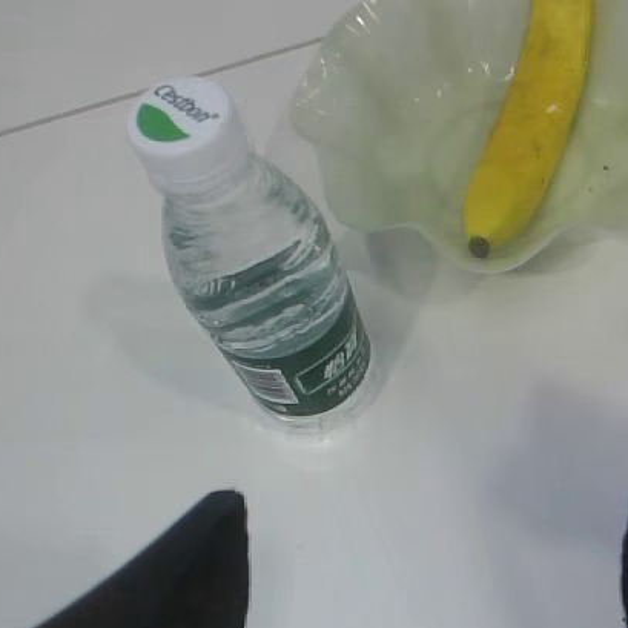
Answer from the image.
If I want a cropped picture showing the banana without the white bottle cap at (x=189, y=137), should I cut from the right or left side?
Answer:
left
If the white bottle cap at (x=189, y=137) were spun around to face directly toward the banana, which side of the picture would it be facing, right or left?
Answer:
right
